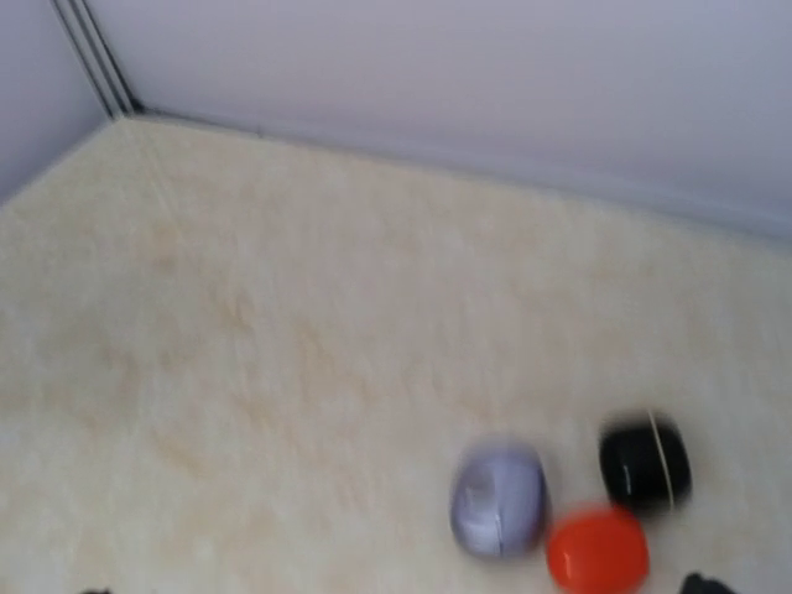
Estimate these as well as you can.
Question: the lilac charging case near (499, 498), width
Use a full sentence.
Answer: Measured across, the lilac charging case near (499, 498) comes to 4.8cm.

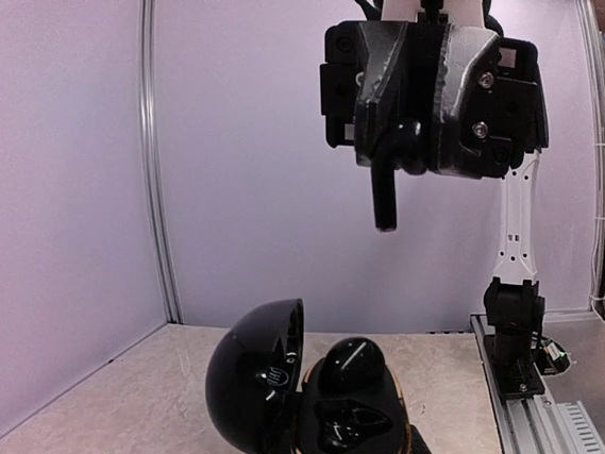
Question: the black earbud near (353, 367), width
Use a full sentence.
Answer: Measured across, the black earbud near (353, 367) comes to 1.5cm.

